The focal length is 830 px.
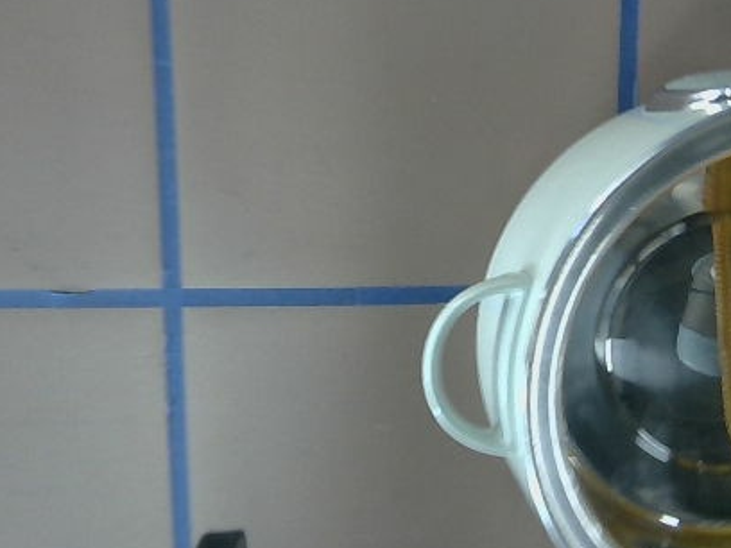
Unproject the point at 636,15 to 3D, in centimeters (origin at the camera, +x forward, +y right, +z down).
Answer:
(43.0, 14.5, -13.9)

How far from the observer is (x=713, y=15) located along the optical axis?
1.403 ft

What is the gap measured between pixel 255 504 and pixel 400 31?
27.5 centimetres

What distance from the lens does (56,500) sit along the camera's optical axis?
0.49m

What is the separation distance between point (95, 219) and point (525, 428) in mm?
267

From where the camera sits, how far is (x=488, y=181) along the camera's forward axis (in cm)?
44.8

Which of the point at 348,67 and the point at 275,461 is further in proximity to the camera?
the point at 275,461

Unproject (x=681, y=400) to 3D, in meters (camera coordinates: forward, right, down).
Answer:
(0.435, 0.169, 0.068)

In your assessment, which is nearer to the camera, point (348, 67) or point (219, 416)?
point (348, 67)

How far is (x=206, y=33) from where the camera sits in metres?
0.44

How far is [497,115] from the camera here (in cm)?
44.2

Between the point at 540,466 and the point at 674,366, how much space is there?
15.6cm

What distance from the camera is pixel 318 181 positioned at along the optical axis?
17.79 inches

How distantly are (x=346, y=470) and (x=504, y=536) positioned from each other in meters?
0.10

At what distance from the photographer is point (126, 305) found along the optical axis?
0.47 meters

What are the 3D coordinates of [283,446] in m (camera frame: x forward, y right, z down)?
(0.475, -0.045, 0.097)

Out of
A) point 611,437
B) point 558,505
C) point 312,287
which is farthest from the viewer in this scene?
point 312,287

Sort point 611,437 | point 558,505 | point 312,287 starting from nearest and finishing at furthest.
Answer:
1. point 558,505
2. point 611,437
3. point 312,287

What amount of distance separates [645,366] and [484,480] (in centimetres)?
11.3

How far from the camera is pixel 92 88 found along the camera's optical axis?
0.45 m

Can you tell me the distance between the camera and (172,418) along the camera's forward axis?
0.48 m

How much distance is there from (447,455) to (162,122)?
24.1cm

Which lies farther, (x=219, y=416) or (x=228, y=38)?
(x=219, y=416)
